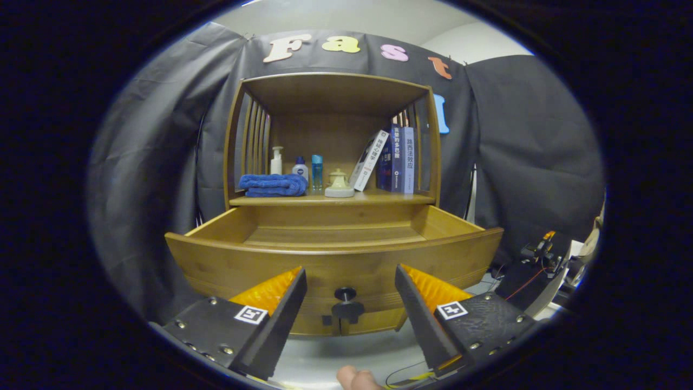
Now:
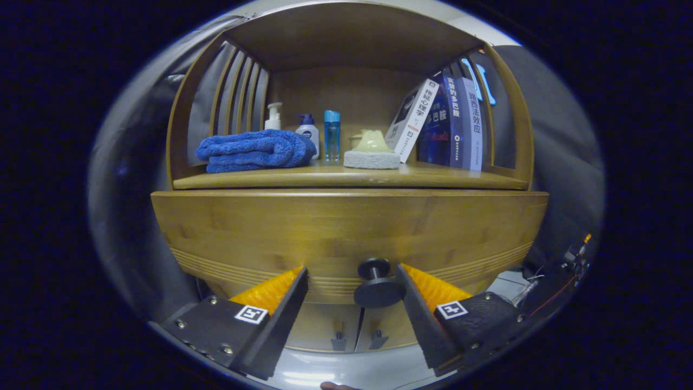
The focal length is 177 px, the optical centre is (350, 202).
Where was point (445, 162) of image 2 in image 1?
[389, 189]
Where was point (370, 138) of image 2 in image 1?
[338, 181]
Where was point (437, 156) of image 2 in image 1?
[385, 185]
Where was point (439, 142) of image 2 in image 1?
[386, 176]
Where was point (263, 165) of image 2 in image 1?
[283, 195]
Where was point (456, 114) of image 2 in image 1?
[396, 156]
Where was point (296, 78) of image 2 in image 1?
[291, 124]
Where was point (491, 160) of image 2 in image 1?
[418, 185]
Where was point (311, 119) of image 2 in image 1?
[303, 160]
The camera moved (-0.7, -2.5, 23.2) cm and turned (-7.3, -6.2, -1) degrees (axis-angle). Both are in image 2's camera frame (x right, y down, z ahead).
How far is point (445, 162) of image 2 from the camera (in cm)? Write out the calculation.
In image 1: (389, 189)
Lens distortion: too large to triangulate
Estimated depth ≈ 34.2 cm
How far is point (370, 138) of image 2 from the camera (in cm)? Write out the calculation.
In image 1: (338, 181)
Lens distortion: too large to triangulate
Estimated depth ≈ 20.8 cm
